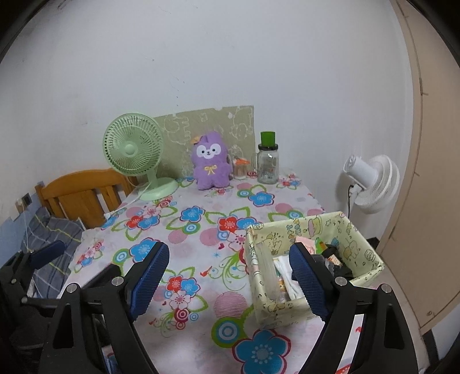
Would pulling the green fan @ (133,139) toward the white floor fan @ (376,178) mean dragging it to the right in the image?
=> Yes
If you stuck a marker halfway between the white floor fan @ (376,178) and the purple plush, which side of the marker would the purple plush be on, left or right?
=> Left
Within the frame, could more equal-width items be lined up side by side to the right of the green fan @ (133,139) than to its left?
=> Yes
